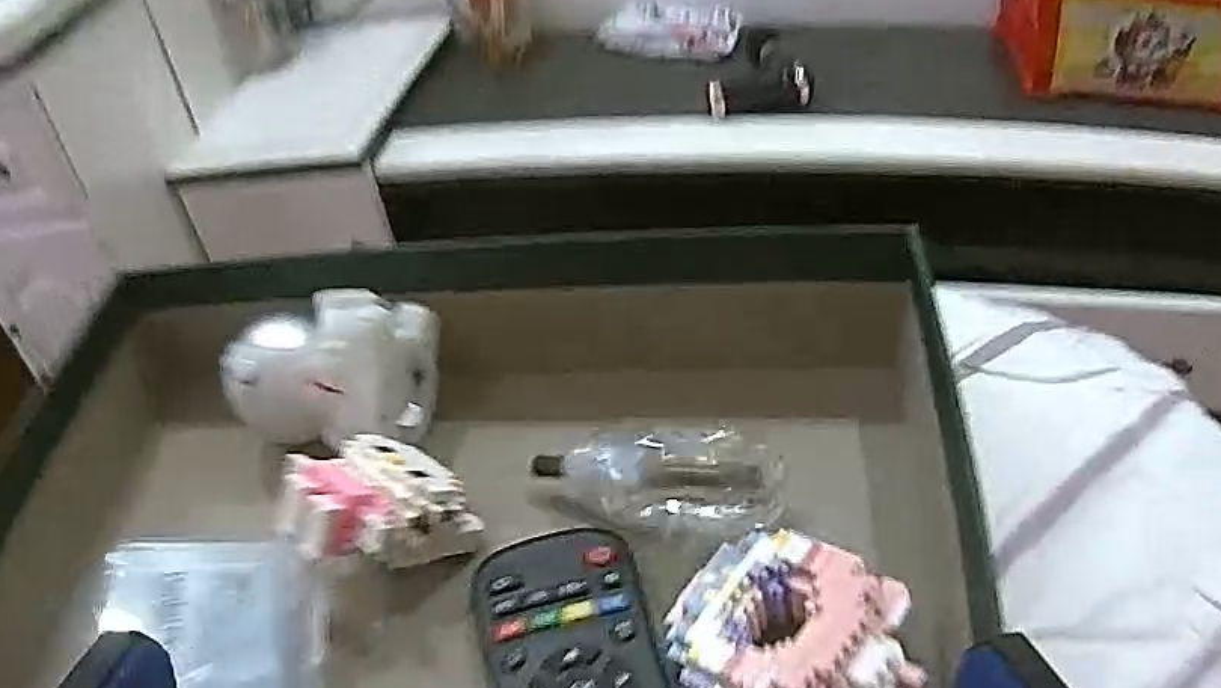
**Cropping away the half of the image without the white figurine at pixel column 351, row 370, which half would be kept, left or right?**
left

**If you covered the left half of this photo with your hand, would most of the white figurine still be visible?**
no

